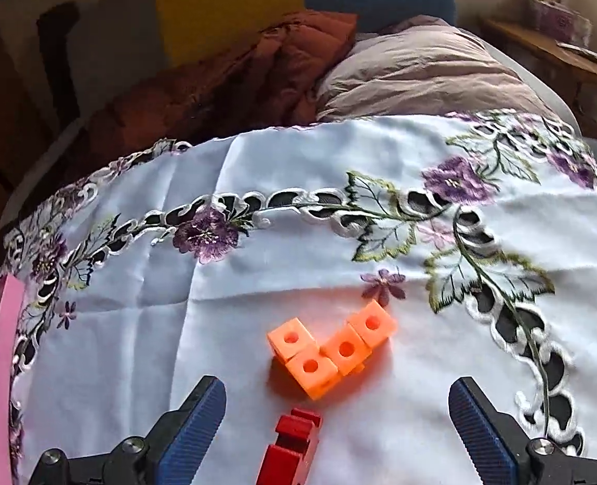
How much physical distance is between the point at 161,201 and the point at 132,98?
1.756ft

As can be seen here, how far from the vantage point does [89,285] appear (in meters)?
0.242

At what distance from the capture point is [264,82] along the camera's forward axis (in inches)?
19.73

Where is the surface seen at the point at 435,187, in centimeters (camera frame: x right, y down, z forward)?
(10.8, -4.8, 23.9)

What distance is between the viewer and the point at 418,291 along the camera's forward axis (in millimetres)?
184

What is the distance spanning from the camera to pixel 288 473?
4.22 inches

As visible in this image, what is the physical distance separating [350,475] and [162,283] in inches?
7.24

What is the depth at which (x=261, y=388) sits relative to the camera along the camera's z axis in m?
0.163

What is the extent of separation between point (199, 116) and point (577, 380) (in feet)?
2.010

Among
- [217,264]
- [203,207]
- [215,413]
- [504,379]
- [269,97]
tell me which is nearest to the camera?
[215,413]

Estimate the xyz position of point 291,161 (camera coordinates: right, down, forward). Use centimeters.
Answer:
(-0.8, -7.6, 29.4)

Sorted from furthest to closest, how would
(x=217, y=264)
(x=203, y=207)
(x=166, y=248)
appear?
(x=203, y=207) > (x=166, y=248) > (x=217, y=264)

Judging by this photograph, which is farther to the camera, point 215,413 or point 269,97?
point 269,97

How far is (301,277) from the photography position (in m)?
0.207

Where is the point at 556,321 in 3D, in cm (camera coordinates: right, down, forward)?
(16.2, 4.4, 14.8)

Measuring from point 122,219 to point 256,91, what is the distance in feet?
1.098

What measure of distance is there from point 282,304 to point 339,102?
1.180ft

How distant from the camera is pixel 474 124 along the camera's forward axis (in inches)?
11.60

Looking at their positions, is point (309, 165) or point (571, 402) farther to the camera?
point (309, 165)

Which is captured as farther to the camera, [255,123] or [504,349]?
[255,123]

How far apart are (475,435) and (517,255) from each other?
0.158m

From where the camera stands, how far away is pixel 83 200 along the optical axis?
348mm

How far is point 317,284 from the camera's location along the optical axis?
201 millimetres
